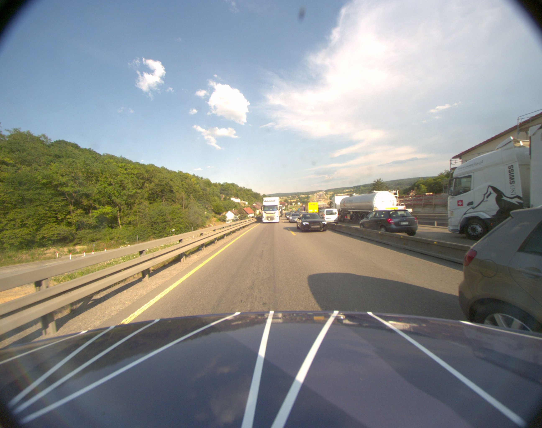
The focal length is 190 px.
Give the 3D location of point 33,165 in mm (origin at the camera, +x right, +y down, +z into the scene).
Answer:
(-68691, -14650, 54774)

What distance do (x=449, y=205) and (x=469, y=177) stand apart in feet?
5.07

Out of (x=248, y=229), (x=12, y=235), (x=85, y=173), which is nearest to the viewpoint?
(x=248, y=229)

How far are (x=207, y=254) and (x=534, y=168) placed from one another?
39.1ft

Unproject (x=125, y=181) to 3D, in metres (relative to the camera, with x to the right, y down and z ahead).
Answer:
(-43.00, -10.31, 56.02)

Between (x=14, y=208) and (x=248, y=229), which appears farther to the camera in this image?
(x=14, y=208)

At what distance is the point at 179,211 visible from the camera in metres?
69.3

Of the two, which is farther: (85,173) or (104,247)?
(85,173)

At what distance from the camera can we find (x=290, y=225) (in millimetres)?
23819

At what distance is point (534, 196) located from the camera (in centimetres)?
619

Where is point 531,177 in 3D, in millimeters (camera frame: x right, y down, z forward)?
(8522, -1253, 6261)

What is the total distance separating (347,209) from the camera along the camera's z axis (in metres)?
23.4

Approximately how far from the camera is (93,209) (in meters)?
60.6

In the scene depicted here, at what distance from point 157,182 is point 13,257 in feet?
149

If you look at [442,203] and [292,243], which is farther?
[442,203]

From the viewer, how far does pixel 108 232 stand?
174 feet

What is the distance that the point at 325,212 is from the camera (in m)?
20.8

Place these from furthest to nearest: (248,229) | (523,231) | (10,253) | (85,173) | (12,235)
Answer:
(85,173) → (10,253) → (12,235) → (248,229) → (523,231)

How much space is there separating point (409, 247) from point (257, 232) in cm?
1130

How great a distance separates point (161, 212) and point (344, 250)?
66720mm

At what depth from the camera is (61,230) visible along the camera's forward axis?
43.1 metres

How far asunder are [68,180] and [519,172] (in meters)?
75.4

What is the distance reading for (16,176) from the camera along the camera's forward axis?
40047 millimetres
